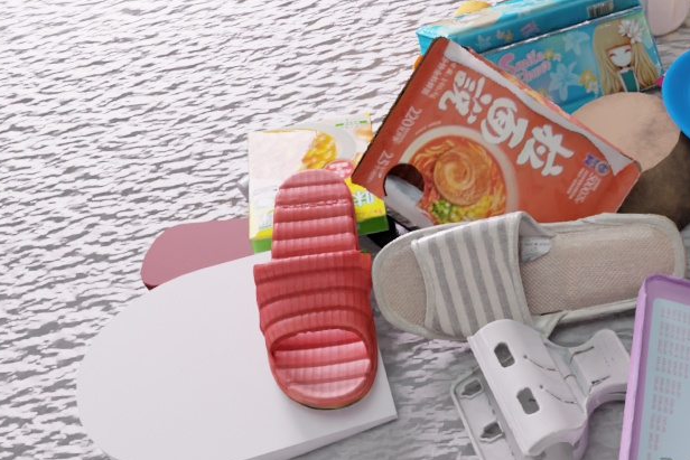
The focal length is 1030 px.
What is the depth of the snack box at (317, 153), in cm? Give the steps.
Endpoints: (248, 231), (385, 208)
Actual span ≈ 14.1 cm
Span in the image = √((385 - 248)² + (231 - 208)²) = 139 px
Depth = focal length × actual span / span in the image = 1030 × 14.1 / 139 = 104.5 cm
